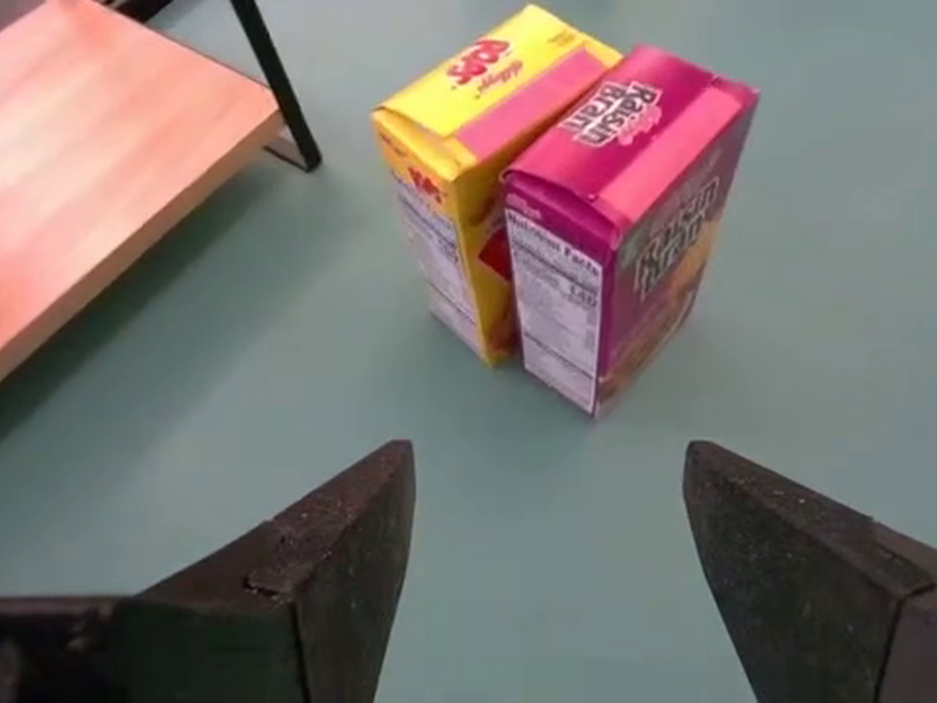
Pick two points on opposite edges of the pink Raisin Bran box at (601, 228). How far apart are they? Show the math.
Real size ≈ 13.1 cm
Edge pixels: (546, 383), (665, 54)
Size in pixels = √((665 - 546)² + (383 - 54)²) = 350 px
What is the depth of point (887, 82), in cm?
34.7
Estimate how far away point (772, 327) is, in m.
0.284
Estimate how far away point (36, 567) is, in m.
0.266
